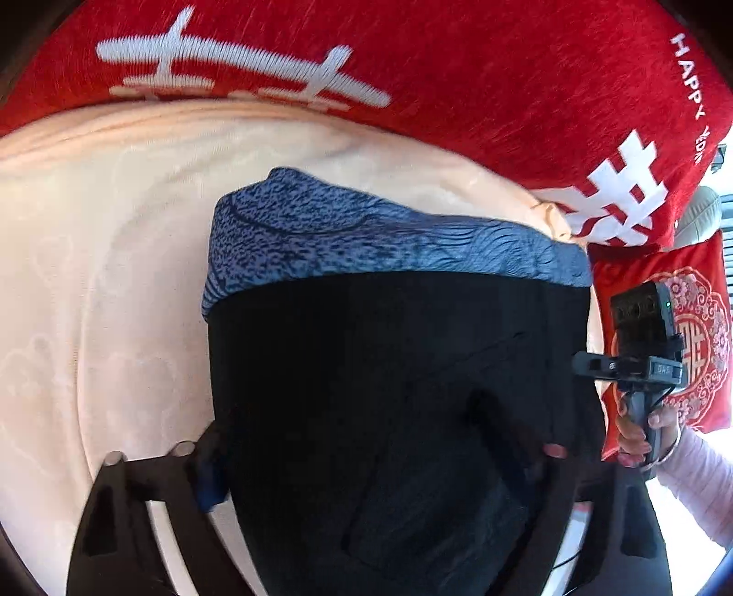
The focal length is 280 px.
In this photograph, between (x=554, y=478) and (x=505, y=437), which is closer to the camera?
(x=554, y=478)

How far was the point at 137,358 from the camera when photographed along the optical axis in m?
0.10

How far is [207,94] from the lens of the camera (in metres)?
0.11

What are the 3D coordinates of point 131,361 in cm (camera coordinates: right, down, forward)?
(-10.7, 2.2, 9.3)

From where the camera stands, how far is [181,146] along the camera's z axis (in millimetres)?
111

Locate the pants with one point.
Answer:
(394,367)

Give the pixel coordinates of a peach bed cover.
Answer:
[106, 284]

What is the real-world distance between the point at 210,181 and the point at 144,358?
3.75 inches

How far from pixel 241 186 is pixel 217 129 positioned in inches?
1.74

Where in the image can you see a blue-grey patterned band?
(367,234)

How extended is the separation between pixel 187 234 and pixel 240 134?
0.229 ft

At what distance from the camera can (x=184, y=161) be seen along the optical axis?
0.371 ft

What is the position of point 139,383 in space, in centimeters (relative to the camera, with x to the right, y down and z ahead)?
(-10.3, 3.2, 9.4)

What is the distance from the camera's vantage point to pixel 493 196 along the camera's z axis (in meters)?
0.24

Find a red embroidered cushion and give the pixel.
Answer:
[697, 330]

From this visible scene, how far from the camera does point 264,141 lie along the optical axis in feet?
0.45

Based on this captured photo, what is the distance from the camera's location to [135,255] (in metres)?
0.10

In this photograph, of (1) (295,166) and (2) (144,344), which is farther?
(1) (295,166)

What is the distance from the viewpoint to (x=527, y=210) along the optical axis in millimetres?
279

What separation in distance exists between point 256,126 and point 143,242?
0.10 m
